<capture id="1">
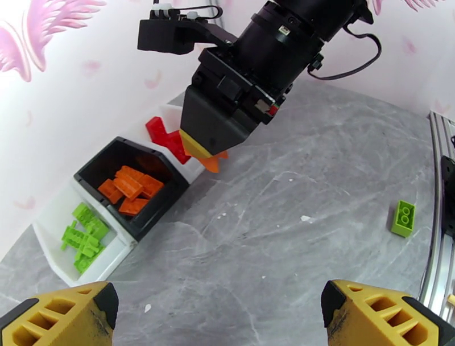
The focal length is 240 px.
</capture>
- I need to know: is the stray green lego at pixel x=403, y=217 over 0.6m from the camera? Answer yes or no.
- no
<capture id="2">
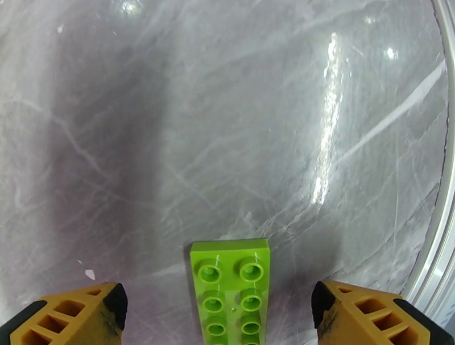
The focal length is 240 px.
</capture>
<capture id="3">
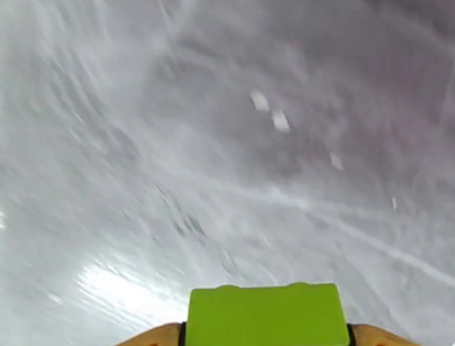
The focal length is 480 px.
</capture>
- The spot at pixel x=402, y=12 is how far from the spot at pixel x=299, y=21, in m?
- 0.037m
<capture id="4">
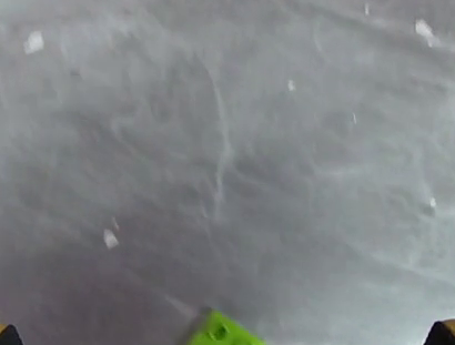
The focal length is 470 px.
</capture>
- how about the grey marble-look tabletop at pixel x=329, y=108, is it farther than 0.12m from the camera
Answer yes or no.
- yes
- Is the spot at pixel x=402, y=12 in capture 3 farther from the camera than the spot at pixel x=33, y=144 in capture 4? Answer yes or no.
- no
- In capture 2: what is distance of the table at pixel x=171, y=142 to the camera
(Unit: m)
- 0.090m
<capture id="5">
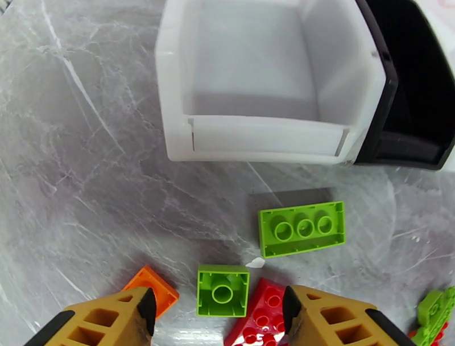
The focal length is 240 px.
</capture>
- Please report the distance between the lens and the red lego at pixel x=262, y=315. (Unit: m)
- 0.139m
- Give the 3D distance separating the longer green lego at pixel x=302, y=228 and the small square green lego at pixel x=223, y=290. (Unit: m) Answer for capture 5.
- 0.069m
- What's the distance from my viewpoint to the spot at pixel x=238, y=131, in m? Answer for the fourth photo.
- 0.253m
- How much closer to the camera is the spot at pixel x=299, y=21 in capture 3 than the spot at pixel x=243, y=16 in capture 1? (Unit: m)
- 0.487m
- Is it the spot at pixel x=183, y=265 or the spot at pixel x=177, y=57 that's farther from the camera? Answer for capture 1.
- the spot at pixel x=177, y=57
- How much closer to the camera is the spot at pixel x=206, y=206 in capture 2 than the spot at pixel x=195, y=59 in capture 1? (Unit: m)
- 0.614m
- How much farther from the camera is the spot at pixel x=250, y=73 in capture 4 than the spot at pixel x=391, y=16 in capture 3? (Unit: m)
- 0.113m
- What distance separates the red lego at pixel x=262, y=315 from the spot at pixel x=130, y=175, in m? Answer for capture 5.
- 0.134m
